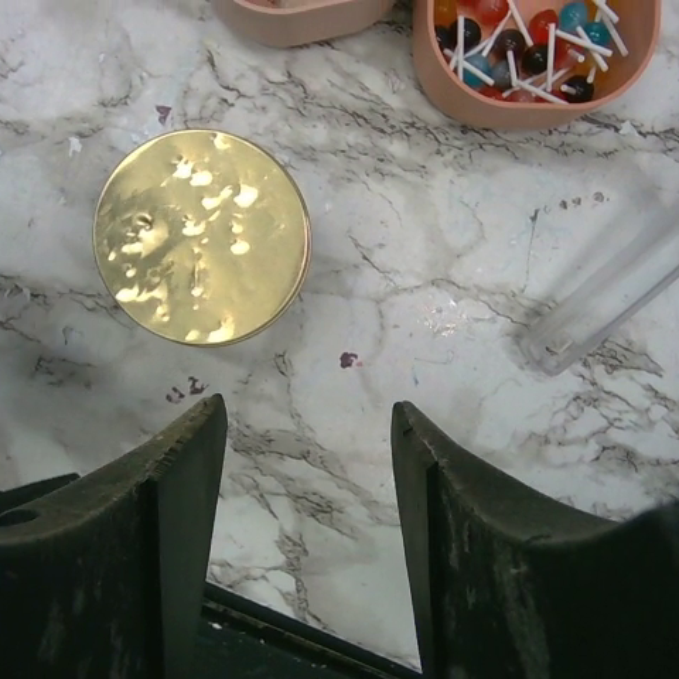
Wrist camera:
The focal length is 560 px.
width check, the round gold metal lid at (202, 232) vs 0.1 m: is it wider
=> no
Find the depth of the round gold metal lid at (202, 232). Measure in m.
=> It's 0.213 m away.
